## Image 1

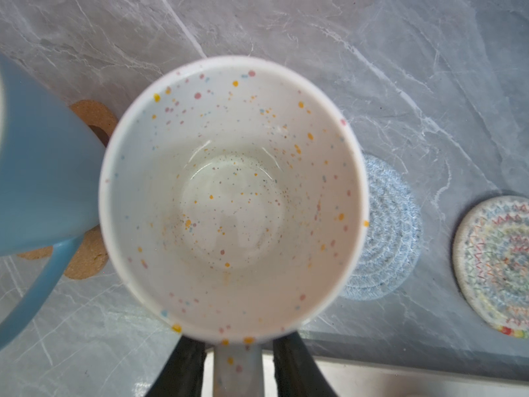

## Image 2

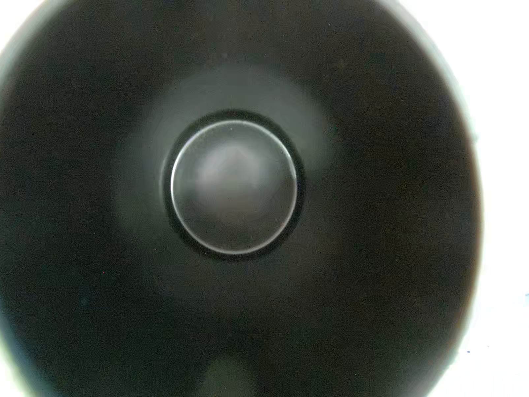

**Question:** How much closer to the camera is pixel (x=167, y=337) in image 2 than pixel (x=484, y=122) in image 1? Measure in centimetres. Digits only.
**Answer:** 16.3

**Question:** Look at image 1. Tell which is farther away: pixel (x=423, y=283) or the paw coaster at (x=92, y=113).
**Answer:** pixel (x=423, y=283)

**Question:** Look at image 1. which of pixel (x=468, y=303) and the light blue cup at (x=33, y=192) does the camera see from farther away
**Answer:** pixel (x=468, y=303)

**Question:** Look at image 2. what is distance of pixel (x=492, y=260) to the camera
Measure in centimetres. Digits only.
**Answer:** 16.0

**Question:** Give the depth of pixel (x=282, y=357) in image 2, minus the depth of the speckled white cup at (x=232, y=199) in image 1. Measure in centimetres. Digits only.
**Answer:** -8.8

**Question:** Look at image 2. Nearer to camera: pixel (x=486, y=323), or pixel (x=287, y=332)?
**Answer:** pixel (x=287, y=332)

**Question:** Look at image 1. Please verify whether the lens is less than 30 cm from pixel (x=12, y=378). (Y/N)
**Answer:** Y

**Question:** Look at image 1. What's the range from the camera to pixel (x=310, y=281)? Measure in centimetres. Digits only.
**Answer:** 8.4

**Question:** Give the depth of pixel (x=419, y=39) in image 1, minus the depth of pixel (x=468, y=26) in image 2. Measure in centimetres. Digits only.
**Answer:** 8.6

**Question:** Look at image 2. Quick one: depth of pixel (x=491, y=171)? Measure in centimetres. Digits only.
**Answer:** 15.2

